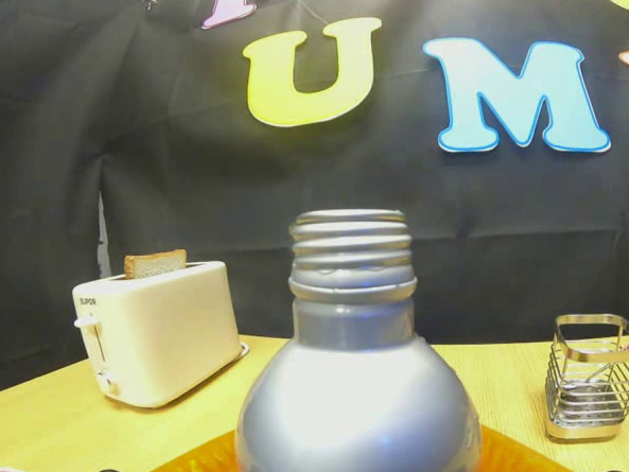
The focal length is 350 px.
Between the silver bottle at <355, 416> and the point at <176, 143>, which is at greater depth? The point at <176, 143>
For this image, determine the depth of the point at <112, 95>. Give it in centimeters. Approximately 90.2cm
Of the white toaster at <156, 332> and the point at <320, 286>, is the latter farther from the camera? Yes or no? No
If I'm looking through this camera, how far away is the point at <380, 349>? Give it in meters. Approximately 0.074m
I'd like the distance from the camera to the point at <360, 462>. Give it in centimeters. Approximately 5.6cm
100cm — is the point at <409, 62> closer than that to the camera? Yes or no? Yes
